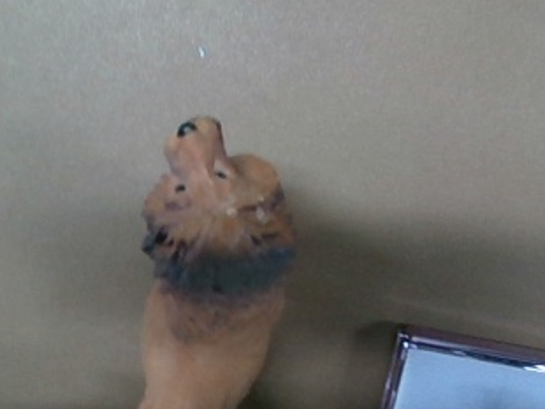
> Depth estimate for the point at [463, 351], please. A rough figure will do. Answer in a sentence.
That's 20 centimeters.
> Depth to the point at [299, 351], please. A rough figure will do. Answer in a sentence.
The point at [299, 351] sits about 21 centimeters away.
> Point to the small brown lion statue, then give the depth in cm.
[203, 327], 15 centimeters
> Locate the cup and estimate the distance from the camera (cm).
I can't spot any cup.
